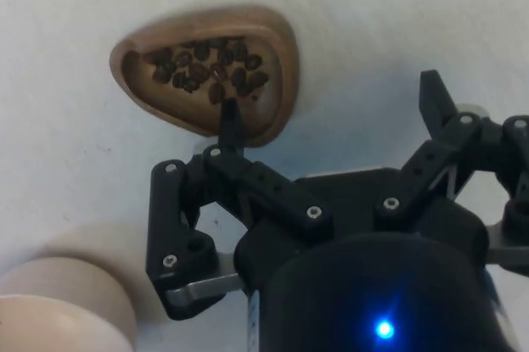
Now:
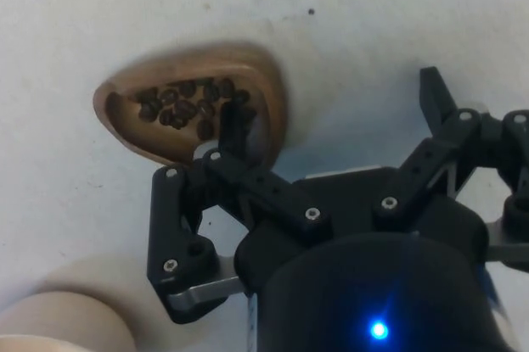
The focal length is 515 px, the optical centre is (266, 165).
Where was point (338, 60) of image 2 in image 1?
[350, 28]
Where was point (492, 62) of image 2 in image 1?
[496, 34]
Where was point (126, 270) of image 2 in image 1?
[128, 238]
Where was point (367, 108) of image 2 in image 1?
[375, 77]
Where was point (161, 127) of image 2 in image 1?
[174, 89]
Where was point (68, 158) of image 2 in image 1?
[79, 119]
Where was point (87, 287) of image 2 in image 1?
[88, 254]
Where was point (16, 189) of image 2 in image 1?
[24, 150]
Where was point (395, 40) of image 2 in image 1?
[406, 9]
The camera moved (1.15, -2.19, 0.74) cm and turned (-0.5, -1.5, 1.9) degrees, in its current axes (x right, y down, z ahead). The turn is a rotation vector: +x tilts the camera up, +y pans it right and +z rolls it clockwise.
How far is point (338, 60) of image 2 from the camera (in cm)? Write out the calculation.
In image 1: (350, 28)
Lens distortion: small
Corrected for the turn = (350, 28) rotated by (0.5, 1.5, -1.9) degrees = (359, 20)
Parallax in y = 20 - 60 = -40 px
Pixels from centre = 20 - 165 = -145 px
Depth = (focal length * move down - pixels from centre * move ahead) / parallax = (515 * (-2.19) - (-145) * 0.74) / (-40) = (-1127.85 - (-107.3)) / (-40) = -1020.55 / (-40) = 25.5 cm
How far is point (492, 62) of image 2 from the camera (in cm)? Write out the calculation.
In image 1: (496, 34)
Lens distortion: small
Corrected for the turn = (496, 34) rotated by (0.5, 1.5, -1.9) degrees = (508, 20)
Parallax in y = 20 - 62 = -42 px
Pixels from centre = 20 - 165 = -145 px
Depth = (focal length * move down - pixels from centre * move ahead) / parallax = (515 * (-2.19) - (-145) * 0.74) / (-42) = (-1127.85 - (-107.3)) / (-42) = -1020.55 / (-42) = 24.3 cm
